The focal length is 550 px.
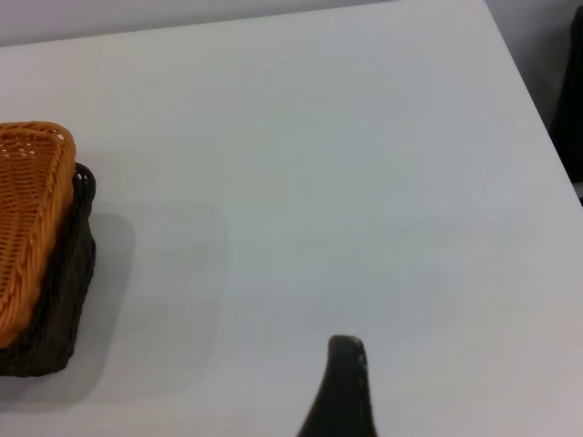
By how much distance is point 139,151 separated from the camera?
0.624 meters

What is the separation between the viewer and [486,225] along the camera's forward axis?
0.539 meters

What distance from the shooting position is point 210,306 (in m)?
0.514

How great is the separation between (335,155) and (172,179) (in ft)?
0.585

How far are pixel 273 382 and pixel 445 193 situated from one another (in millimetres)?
256

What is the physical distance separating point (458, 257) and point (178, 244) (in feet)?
0.888

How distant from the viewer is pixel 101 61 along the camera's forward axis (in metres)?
0.715

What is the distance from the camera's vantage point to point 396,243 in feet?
1.756

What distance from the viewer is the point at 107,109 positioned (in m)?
0.665

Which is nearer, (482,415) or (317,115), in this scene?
(482,415)

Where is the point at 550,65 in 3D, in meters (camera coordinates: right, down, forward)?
(0.414, -0.249, 0.878)

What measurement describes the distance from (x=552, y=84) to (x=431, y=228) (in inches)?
20.77

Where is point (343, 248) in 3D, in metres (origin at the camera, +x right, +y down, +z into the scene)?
(0.056, 0.025, 0.536)

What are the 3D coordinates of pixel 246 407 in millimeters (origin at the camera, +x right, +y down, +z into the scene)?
(-33, 153, 461)

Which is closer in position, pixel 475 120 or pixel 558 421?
pixel 558 421

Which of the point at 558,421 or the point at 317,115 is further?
the point at 317,115

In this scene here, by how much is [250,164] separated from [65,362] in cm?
26.7

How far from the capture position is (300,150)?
0.608 m

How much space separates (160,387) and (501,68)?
0.512m

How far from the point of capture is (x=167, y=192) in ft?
1.934

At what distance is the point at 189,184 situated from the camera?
0.594 metres
